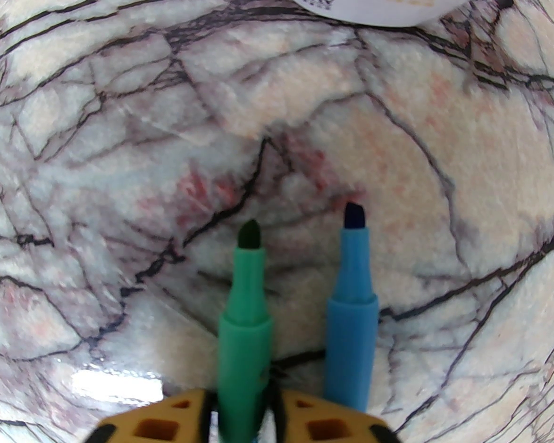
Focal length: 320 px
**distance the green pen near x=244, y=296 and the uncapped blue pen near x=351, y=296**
28 millimetres

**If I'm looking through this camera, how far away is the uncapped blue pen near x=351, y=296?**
80 millimetres

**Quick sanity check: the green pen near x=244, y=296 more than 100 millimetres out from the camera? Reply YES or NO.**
NO

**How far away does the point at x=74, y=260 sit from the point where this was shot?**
85 millimetres

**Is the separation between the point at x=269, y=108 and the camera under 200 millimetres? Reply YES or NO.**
YES

